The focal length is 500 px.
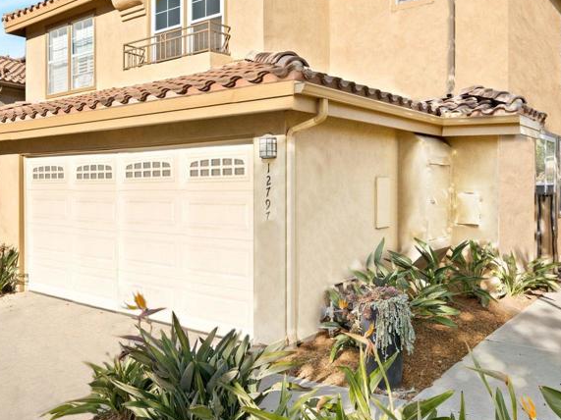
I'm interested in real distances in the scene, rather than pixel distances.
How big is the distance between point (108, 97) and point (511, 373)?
22.5 ft

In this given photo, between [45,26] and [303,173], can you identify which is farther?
[45,26]

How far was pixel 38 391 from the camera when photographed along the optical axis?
572 cm

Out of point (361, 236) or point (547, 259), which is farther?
point (547, 259)

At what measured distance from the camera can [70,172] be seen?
926 centimetres

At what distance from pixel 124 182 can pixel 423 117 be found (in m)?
5.20

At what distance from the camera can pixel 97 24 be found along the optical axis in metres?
12.5

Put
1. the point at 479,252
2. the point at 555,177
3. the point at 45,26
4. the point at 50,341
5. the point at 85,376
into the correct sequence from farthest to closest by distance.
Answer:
the point at 45,26 → the point at 555,177 → the point at 479,252 → the point at 50,341 → the point at 85,376

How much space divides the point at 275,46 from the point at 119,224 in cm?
471

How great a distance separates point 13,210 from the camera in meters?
10.1

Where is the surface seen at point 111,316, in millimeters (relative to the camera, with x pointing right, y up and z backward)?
(-2837, -1758, -8472)

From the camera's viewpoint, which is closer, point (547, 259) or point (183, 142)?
point (183, 142)

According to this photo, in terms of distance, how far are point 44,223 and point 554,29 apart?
12.5m

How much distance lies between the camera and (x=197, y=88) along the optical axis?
6479 millimetres

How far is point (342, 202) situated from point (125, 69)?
6782mm

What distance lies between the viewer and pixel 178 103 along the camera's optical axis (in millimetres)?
6698

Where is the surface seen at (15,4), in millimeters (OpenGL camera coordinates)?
(-7739, 6004, -13818)

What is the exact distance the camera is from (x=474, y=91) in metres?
9.51

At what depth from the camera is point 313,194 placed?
681 cm

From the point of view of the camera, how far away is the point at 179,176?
7559mm

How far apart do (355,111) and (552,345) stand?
4.03 metres

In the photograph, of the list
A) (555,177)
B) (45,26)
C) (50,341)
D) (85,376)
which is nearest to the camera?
(85,376)

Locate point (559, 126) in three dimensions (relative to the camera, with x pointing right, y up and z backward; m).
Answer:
(7.02, 2.15, -12.55)
